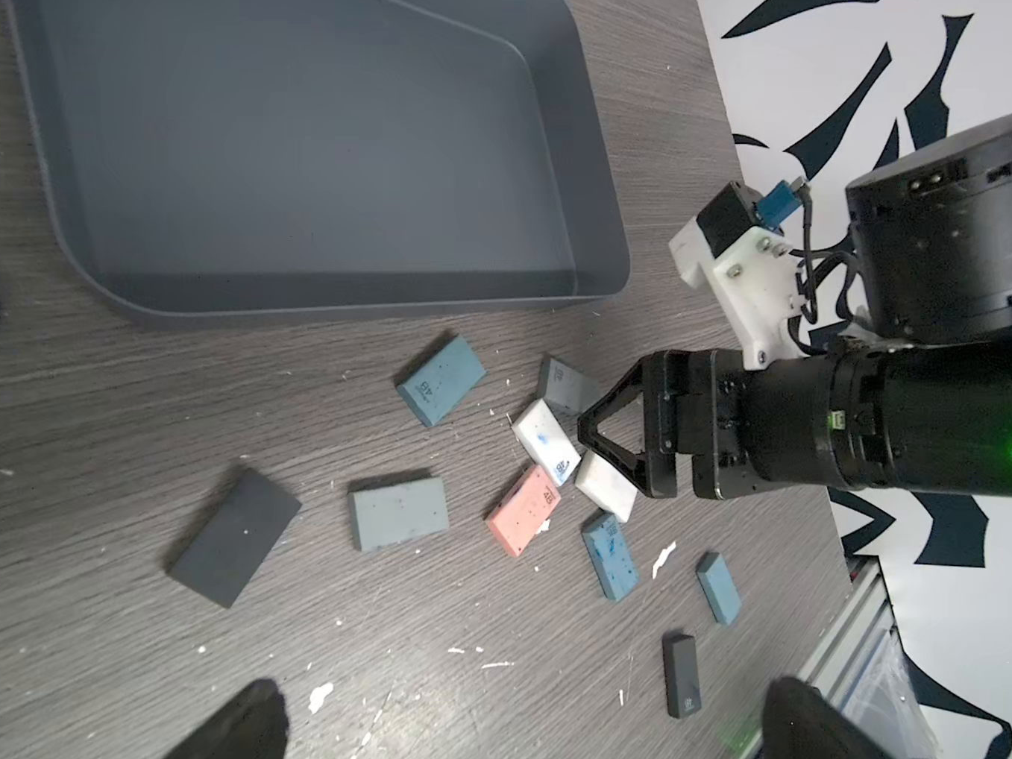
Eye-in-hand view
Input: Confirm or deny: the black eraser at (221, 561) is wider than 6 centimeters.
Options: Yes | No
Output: No
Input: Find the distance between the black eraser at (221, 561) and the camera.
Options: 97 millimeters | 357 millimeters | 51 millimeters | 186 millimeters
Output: 186 millimeters
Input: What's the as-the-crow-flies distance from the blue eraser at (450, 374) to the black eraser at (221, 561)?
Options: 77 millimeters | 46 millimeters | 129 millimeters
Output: 129 millimeters
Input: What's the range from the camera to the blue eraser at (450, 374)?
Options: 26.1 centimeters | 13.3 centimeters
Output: 26.1 centimeters
